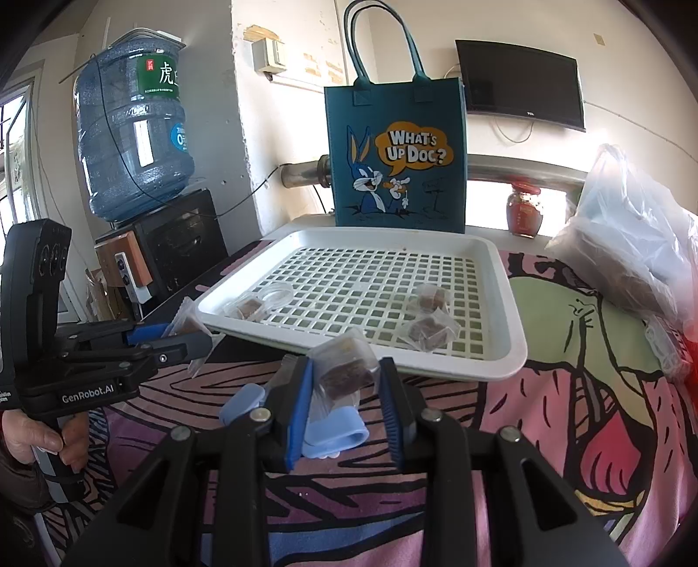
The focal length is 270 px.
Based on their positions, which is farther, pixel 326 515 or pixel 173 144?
pixel 173 144

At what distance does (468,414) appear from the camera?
0.526 ft

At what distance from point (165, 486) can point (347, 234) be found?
0.391 meters

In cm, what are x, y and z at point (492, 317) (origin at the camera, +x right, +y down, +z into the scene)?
(13.5, 2.1, 21.9)

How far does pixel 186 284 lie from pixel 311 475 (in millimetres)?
469

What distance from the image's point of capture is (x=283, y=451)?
67mm

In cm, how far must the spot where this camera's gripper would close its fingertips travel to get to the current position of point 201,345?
9.8

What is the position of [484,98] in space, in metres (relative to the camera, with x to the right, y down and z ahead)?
(0.740, -1.045, 1.000)

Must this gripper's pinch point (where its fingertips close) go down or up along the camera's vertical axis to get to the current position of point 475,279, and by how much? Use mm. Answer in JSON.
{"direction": "up", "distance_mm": 54}

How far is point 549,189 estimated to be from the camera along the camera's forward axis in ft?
1.355

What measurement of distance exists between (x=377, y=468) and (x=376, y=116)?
0.513m

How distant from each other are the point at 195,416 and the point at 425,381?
0.619 feet

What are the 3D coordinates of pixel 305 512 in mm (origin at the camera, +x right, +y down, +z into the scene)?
(-23, 126, 115)

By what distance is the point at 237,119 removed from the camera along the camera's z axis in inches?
17.61

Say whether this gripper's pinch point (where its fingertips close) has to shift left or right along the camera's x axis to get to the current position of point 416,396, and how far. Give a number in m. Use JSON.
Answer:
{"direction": "right", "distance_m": 0.025}

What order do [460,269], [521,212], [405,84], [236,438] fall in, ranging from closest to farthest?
[236,438], [460,269], [405,84], [521,212]

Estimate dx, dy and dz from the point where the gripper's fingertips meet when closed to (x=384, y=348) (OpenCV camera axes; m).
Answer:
(0.025, 0.000, 0.049)

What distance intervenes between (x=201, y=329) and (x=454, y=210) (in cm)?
43.2

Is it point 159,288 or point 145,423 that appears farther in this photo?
point 159,288

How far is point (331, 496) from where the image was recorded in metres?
0.124

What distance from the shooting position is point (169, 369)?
227mm

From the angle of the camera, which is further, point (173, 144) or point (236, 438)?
point (173, 144)

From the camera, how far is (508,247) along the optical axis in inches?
15.71

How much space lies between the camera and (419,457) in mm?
66

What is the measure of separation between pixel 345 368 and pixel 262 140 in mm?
592

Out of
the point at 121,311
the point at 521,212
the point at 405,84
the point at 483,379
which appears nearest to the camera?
the point at 483,379

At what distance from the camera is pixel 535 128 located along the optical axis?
1008 millimetres
